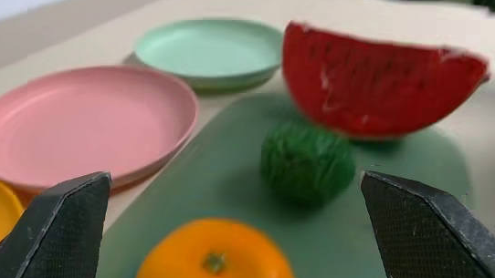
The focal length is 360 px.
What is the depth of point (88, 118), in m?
0.344
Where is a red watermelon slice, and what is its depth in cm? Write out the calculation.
Position in the image: (365, 89)
Endpoints: (283, 73), (462, 102)
Span in the image = sqrt((462 - 283)**2 + (102 - 73)**2) = 181 px
Real span ~ 13.7 cm
Distance from the camera = focal length * real span / span in the image = 360 * 13.7 / 181 = 27.2 cm
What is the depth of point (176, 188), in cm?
26.5
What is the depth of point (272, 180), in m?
0.230
